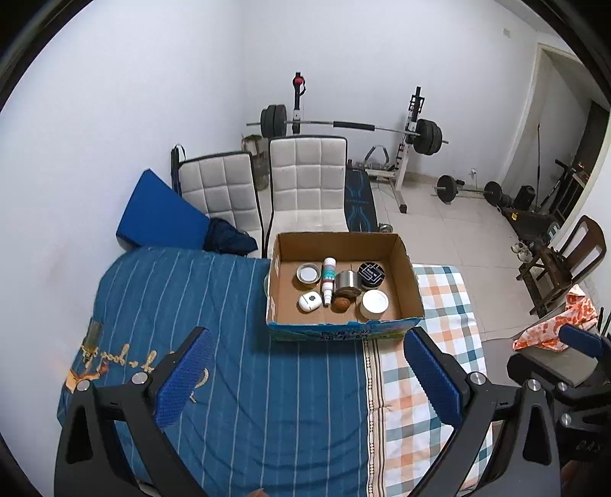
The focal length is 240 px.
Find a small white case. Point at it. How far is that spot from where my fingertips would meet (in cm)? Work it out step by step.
Where the fingertips would meet: pixel (307, 321), depth ~ 13.1 cm
Small white case: pixel (308, 301), depth ~ 54.9 cm
Forward = object depth - fingertip depth = 54.9 - 13.1 = 41.8 cm
Right of the fingertips ~ 0.3 cm
Down from the fingertips ~ 6.2 cm
Total distance = sqrt(forward**2 + right**2 + down**2) = sqrt(41.8**2 + 0.3**2 + 6.2**2) = 42.3 cm
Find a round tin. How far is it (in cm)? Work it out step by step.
Pixel: (308, 273)
Opposite edges: (295, 273), (320, 273)
Size in the image = 320 - 295 = 25 px
Physical size ~ 6.3 cm
Depth = focal length * physical size / size in the image = 240 * 6.3 / 25 = 60.5 cm
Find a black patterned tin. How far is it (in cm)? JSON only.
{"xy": [372, 273], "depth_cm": 59.0}
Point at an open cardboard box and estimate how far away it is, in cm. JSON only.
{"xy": [409, 278], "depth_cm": 52.2}
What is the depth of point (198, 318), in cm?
53.2
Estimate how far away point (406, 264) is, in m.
0.541
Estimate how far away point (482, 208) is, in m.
2.064
